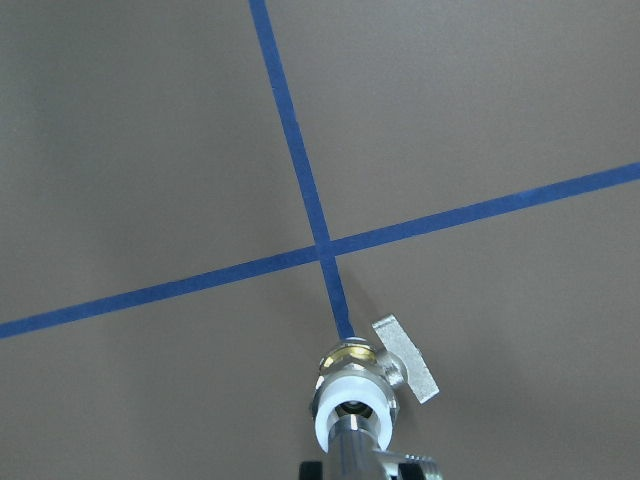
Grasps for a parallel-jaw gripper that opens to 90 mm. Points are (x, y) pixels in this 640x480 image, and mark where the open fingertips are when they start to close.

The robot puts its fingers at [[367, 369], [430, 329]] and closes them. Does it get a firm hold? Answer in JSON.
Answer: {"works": true}

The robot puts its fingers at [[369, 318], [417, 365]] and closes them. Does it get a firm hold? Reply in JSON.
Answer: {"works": false, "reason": "finger_hits_object"}

